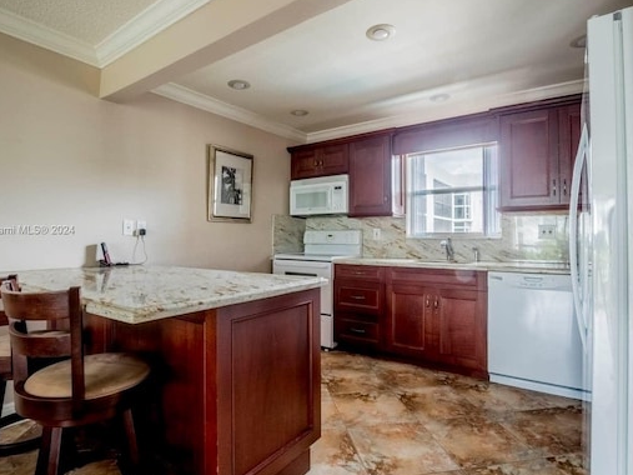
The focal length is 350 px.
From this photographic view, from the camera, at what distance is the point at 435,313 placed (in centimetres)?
292

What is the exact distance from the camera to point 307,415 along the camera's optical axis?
164 cm

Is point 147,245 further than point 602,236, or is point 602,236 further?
point 147,245

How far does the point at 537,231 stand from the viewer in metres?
2.99

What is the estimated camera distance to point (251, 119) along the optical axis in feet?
11.9

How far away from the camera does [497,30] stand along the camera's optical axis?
2.14 m

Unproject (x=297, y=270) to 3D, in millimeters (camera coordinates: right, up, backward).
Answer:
(-194, -341, -3644)

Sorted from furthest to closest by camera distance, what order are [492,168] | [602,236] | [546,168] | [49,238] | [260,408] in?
[492,168] > [546,168] > [49,238] > [260,408] > [602,236]

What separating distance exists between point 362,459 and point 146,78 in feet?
8.28

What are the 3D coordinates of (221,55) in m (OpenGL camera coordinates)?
(-0.54, 1.04, -1.98)

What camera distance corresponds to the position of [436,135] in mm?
3277

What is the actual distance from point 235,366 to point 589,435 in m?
1.28

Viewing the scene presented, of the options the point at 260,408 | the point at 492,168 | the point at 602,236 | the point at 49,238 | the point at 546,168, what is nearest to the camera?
the point at 602,236

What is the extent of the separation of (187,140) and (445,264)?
2451mm

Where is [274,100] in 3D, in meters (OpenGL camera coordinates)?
(-0.40, 1.28, -3.26)

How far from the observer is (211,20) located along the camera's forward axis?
1848 mm

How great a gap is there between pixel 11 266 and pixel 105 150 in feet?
3.13

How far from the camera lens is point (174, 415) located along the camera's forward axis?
1.41 metres

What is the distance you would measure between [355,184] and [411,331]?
5.13ft

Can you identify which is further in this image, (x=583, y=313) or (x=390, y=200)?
(x=390, y=200)

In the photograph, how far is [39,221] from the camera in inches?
87.4

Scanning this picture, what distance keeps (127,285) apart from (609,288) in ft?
5.79
